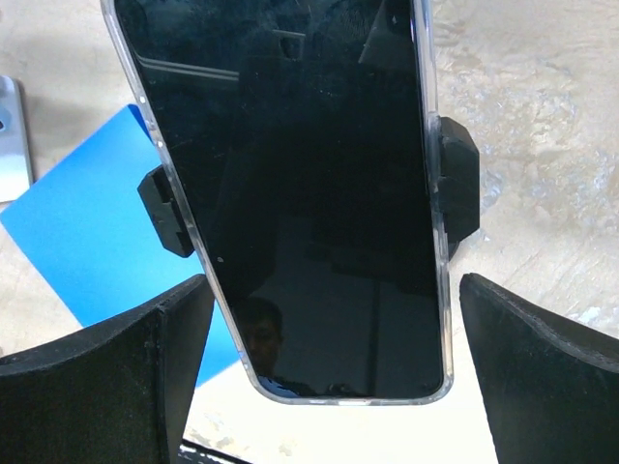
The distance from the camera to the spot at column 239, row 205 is 12.1 centimeters.
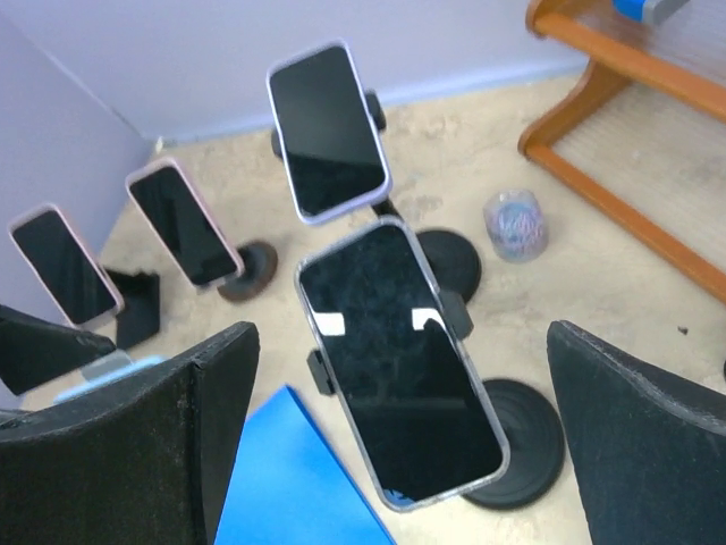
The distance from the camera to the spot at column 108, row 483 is 7.8 centimeters.
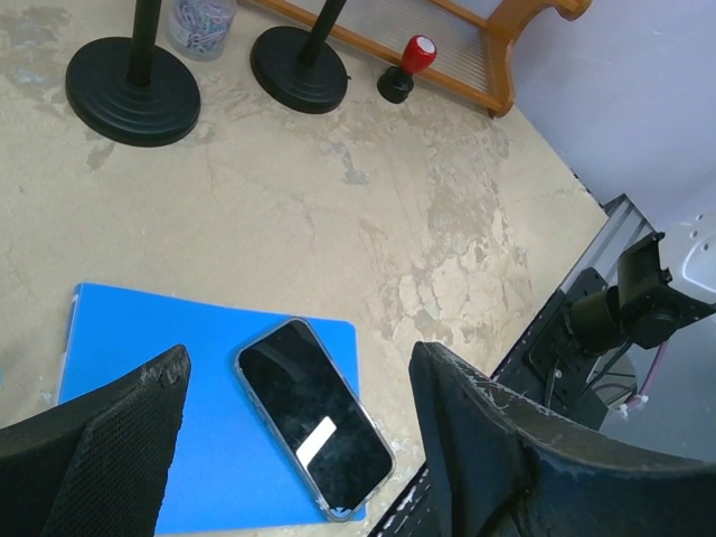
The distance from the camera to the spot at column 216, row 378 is 35.1 centimeters.
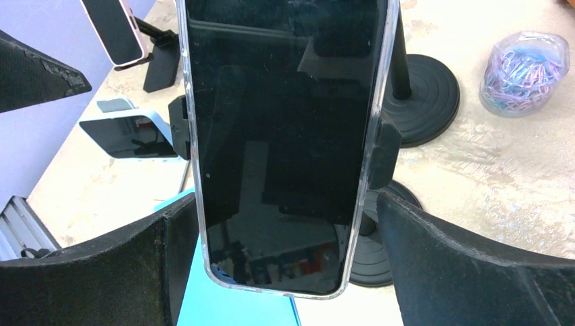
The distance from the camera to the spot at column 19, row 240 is 54.7 centimeters.
